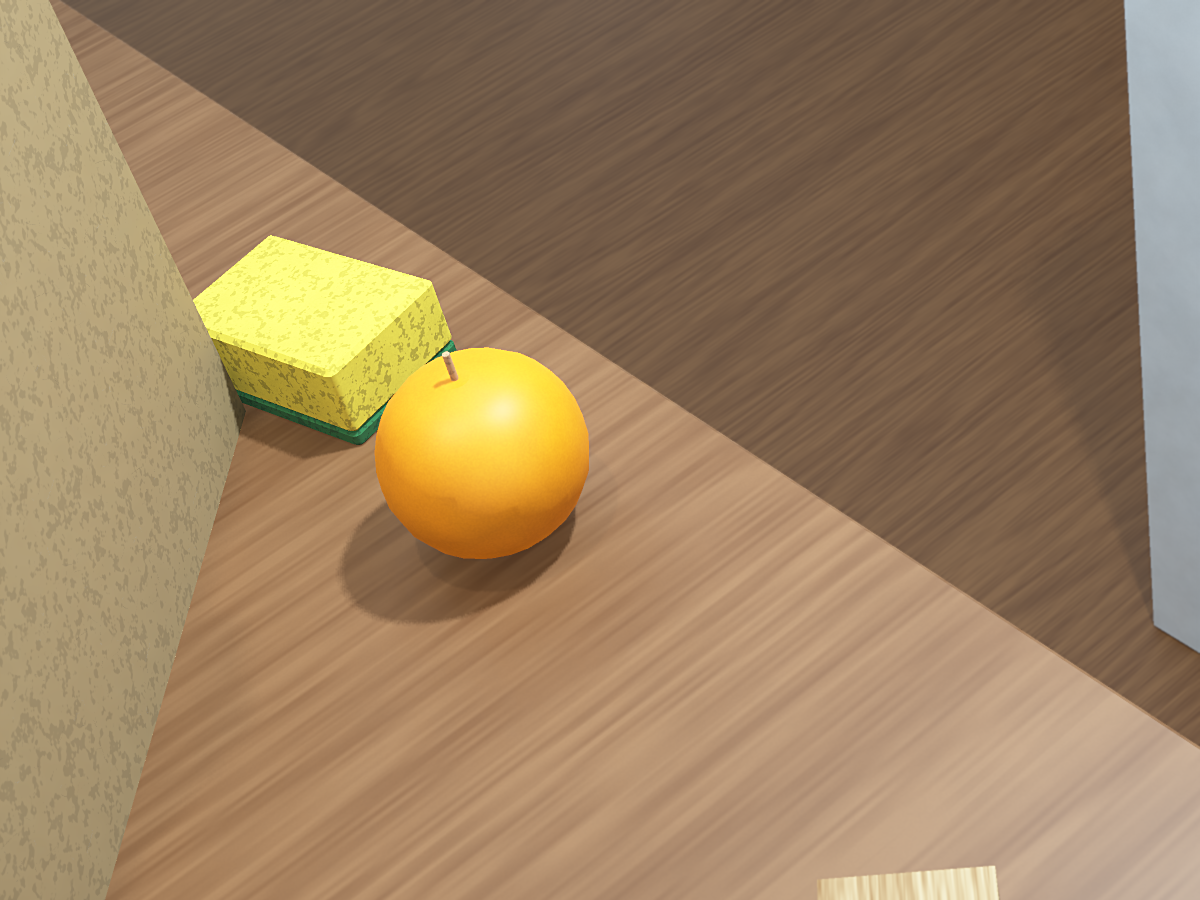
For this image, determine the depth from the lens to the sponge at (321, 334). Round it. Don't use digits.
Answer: sixty-five centimetres
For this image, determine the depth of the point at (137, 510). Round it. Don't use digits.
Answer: fifty-nine centimetres
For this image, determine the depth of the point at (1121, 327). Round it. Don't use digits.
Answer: one hundred eighty-five centimetres
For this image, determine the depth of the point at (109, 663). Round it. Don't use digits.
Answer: fifty-five centimetres
